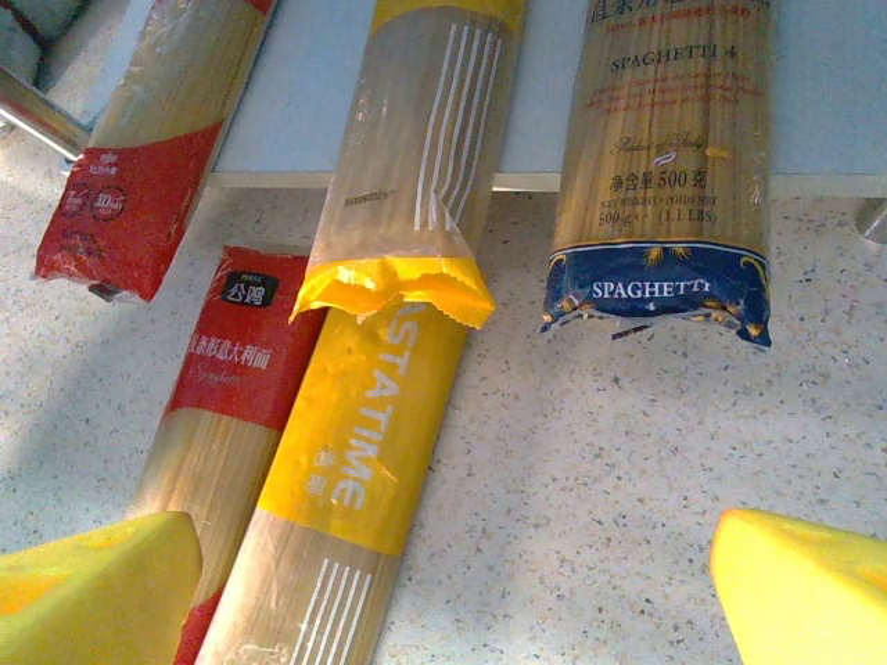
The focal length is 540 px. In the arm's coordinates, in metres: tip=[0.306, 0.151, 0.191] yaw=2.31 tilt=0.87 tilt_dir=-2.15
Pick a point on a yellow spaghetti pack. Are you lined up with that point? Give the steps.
Yellow spaghetti pack: at (408, 200)
Where the gripper would land, going straight down: (561, 545)
Error right in the picture ≈ -0.040 m
Error up in the picture ≈ 0.130 m
Picture right, in the arm's axes = (cos(yaw), sin(yaw)) = (cos(2.31), sin(2.31)) = (-0.674, 0.739)
Picture up, in the arm's axes = (-sin(yaw), cos(yaw)) = (-0.739, -0.674)
Move = error right × picture right + error up × picture up = -0.040 × (-0.674, 0.739) + 0.130 × (-0.739, -0.674) = (-0.069, -0.117) m
Goal = tip + move = (0.306, 0.151) + (-0.069, -0.117) = (0.237, 0.034) m
Distance to move = √((-0.069)² + (-0.117)²) = 0.136 m
Lined up (within 0.02 m)? 0.136 ≥ 0.02, so no
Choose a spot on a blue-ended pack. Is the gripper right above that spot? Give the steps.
Blue-ended pack: at (660, 234)
Where the gripper would land, going straight down: (561, 545)
Error right in the picture ≈ 0.053 m
Error up in the picture ≈ 0.102 m
Picture right, in the arm's axes = (cos(yaw), sin(yaw)) = (cos(2.31), sin(2.31)) = (-0.674, 0.739)
Picture up, in the arm's axes = (-sin(yaw), cos(yaw)) = (-0.739, -0.674)
Move = error right × picture right + error up × picture up = 0.053 × (-0.674, 0.739) + 0.102 × (-0.739, -0.674) = (-0.111, -0.030) m
Goal = tip + move = (0.306, 0.151) + (-0.111, -0.030) = (0.195, 0.121) m
Distance to move = √((-0.111)² + (-0.030)²) = 0.115 m
Lined up (within 0.02 m)? 0.115 ≥ 0.02, so no
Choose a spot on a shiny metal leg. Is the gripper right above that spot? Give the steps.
Shiny metal leg: at (25, 107)
Where the gripper would land, going straight down: (561, 545)
Error right in the picture ≈ -0.275 m
Error up in the picture ≈ 0.239 m
Picture right, in the arm's axes = (cos(yaw), sin(yaw)) = (cos(2.31), sin(2.31)) = (-0.674, 0.739)
Picture up, in the arm's axes = (-sin(yaw), cos(yaw)) = (-0.739, -0.674)
Move = error right × picture right + error up × picture up = -0.275 × (-0.674, 0.739) + 0.239 × (-0.739, -0.674) = (0.009, -0.364) m
Goal = tip + move = (0.306, 0.151) + (0.009, -0.364) = (0.315, -0.213) m
Distance to move = √(0.009² + (-0.364)²) = 0.364 m
Lined up (within 0.02 m)? 0.364 ≥ 0.02, so no
